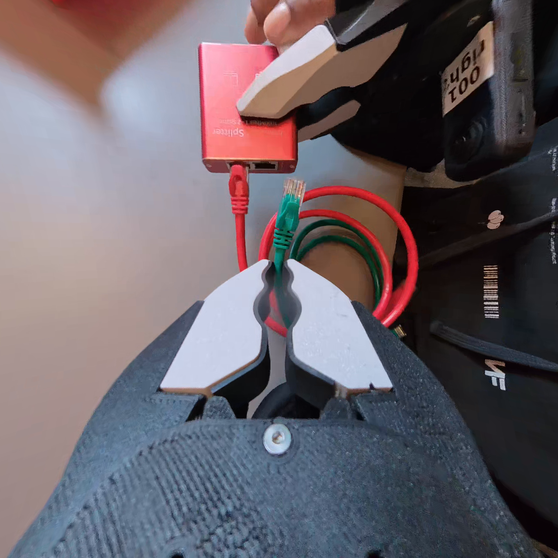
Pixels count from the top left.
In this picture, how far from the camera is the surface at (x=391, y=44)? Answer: About 123 mm.
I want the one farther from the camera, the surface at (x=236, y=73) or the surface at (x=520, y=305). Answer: The surface at (x=520, y=305).
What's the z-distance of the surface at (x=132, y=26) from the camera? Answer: About 196 mm.
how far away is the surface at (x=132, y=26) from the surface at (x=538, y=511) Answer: About 477 mm.
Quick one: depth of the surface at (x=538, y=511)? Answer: About 159 mm.
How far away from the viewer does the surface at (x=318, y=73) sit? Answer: About 118 mm.
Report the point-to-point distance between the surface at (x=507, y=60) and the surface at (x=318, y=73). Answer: About 111 mm.
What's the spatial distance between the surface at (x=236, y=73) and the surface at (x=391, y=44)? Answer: About 85 mm.
